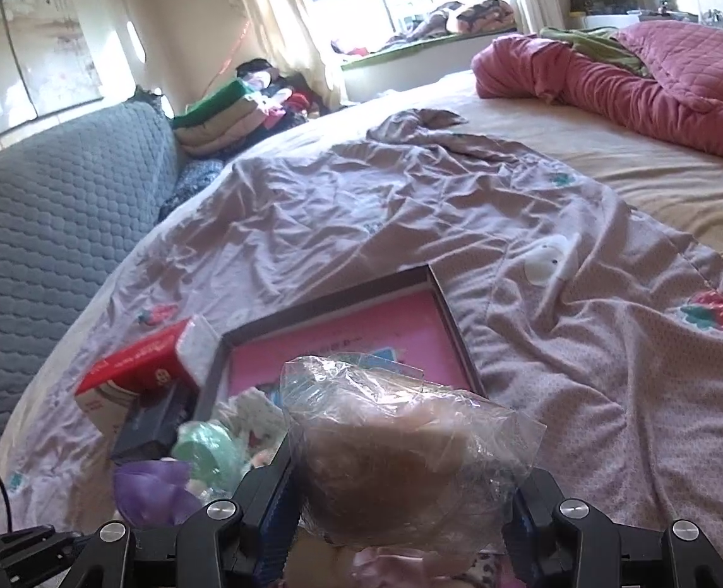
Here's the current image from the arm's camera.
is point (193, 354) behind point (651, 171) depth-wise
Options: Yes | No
No
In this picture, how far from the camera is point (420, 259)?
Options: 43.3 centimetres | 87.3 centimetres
43.3 centimetres
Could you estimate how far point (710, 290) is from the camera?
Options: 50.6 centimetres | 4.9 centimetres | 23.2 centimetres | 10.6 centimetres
23.2 centimetres
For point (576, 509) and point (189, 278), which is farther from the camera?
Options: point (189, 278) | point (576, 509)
point (189, 278)
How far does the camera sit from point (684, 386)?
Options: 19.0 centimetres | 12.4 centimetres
19.0 centimetres
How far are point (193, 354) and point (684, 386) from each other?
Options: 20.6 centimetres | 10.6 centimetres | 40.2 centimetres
40.2 centimetres
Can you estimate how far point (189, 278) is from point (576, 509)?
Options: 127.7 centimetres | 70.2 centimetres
70.2 centimetres
